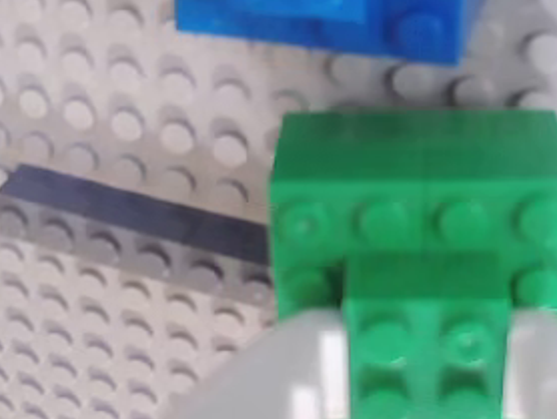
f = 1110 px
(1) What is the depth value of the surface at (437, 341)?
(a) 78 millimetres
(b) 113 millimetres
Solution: (b) 113 millimetres
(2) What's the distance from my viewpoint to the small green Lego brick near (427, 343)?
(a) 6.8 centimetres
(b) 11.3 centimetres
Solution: (b) 11.3 centimetres
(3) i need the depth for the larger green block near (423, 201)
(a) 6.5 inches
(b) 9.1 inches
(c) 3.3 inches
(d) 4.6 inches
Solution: (d) 4.6 inches
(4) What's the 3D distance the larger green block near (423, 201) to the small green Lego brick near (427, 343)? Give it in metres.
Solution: 0.015 metres.
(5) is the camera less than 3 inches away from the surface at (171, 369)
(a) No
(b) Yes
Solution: (a) No
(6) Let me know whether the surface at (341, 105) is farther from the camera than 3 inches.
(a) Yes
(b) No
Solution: (a) Yes
